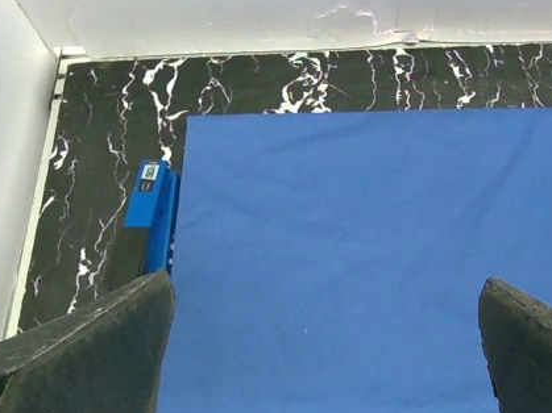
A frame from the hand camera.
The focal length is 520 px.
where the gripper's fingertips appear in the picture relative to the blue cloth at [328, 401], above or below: Above.
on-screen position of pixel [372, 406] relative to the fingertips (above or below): Below.
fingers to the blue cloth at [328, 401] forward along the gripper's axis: 2.9 in.
